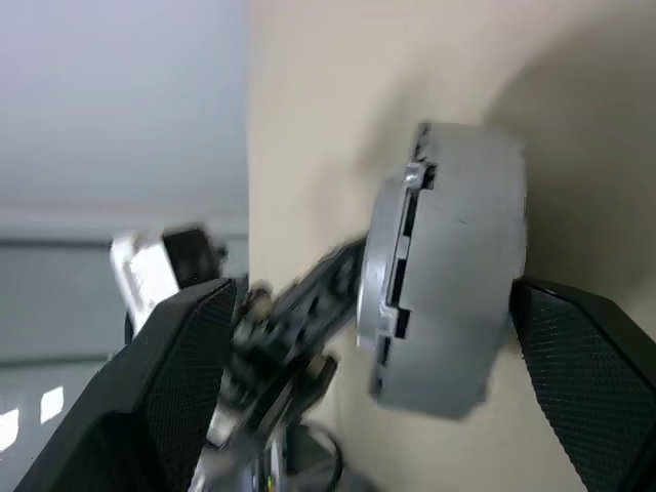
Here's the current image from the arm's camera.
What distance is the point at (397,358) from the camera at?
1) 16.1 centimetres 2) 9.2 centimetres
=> 2
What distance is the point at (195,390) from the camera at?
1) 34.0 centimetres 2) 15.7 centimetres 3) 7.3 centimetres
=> 3
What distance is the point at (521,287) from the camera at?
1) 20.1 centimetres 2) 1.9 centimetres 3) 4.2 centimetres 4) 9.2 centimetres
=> 4
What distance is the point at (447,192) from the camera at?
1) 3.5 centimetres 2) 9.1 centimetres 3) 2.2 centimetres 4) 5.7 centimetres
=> 2
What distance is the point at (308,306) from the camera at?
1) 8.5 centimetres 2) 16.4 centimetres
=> 2
